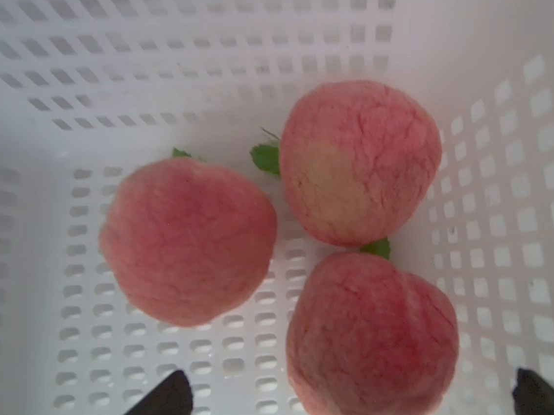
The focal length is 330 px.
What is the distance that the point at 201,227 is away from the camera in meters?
0.117

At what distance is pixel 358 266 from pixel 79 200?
15.5 cm

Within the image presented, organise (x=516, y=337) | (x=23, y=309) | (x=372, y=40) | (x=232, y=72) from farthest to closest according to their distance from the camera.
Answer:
(x=23, y=309) > (x=232, y=72) > (x=372, y=40) > (x=516, y=337)

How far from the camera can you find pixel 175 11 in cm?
13.2

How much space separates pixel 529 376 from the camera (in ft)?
0.261

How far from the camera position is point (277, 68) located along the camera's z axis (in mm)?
149

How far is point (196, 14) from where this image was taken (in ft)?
0.432

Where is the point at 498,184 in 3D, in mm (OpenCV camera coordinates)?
(86, -8, 112)

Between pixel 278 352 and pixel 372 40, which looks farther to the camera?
pixel 278 352

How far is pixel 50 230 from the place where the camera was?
0.195 m

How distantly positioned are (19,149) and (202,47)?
0.103 metres

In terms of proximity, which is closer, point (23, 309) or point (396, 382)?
point (396, 382)

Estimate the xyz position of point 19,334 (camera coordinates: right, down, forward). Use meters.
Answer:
(-0.113, 0.054, 0.182)

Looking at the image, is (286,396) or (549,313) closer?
(549,313)

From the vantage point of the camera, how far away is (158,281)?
0.128 meters

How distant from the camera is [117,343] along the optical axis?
0.184m

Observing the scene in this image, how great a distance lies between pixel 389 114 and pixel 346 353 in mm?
77

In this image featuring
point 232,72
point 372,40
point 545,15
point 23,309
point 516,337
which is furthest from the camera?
point 23,309

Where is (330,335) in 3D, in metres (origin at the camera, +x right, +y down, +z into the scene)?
(0.019, 0.040, 0.111)

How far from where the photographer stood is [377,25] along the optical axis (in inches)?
4.83

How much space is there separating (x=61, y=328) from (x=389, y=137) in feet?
0.592

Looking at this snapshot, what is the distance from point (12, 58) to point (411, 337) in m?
0.179

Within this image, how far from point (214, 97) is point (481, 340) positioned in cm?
16.0
